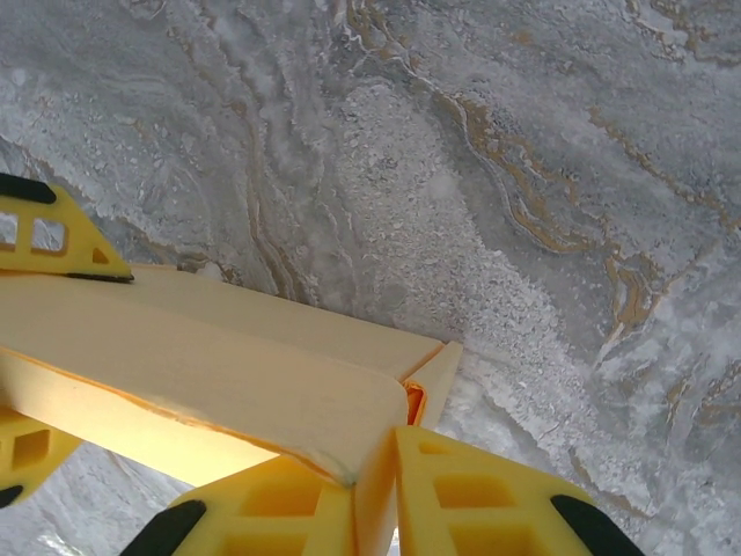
Prompt: How far off is the box at (208, 371) from the fingertips in each gripper direction in centimeters? No need to be exact.
Response: left by 4 cm / up by 1 cm / forward by 1 cm

